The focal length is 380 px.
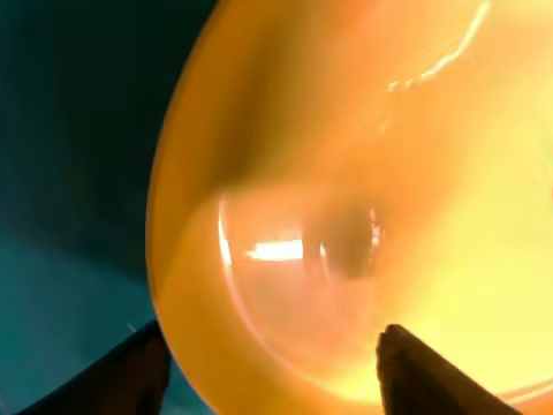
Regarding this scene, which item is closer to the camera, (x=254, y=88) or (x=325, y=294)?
(x=254, y=88)

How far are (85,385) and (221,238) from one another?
0.129 ft

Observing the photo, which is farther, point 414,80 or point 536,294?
point 536,294

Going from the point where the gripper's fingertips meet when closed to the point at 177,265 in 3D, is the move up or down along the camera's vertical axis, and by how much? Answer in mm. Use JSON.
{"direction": "up", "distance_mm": 21}

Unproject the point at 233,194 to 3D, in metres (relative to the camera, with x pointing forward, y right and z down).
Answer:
(0.086, -0.010, -0.003)

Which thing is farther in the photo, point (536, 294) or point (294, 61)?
point (536, 294)

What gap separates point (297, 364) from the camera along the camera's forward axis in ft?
0.35

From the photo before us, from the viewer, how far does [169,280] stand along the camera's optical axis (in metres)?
0.08

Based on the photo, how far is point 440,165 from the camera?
0.09 meters

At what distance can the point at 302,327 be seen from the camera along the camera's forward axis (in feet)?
0.34

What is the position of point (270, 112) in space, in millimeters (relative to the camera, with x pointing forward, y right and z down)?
(81, -1, -20)

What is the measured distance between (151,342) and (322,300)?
0.04m

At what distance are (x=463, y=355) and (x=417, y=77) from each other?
91 millimetres

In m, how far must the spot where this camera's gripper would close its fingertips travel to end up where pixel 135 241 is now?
0.04

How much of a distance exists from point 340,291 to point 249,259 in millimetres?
27

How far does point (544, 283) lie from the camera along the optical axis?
0.380ft

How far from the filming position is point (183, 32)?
0.08 metres

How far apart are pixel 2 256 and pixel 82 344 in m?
0.04

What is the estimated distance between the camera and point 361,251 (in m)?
0.10

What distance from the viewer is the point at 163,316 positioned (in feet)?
0.28

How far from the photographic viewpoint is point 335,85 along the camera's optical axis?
81mm

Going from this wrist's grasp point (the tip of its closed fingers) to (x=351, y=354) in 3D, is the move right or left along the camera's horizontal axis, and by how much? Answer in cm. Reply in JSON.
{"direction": "right", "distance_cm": 2.3}

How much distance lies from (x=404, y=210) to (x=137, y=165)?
0.07m

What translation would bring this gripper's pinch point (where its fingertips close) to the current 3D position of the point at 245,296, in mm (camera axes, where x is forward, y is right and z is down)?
(0, -7, -11)

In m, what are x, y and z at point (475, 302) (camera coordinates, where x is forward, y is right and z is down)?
(0.113, 0.061, 0.029)
